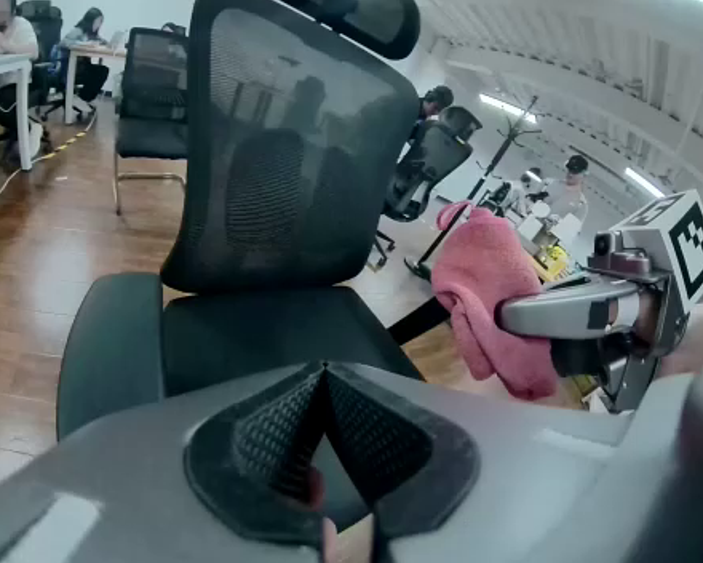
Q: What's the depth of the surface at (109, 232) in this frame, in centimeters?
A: 82.9
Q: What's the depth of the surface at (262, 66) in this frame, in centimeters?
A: 27.5
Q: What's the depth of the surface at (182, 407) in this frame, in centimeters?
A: 6.5
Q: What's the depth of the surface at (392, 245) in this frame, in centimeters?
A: 216.8
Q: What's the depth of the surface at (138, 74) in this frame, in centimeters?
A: 67.6
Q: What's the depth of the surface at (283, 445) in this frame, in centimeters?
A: 8.2
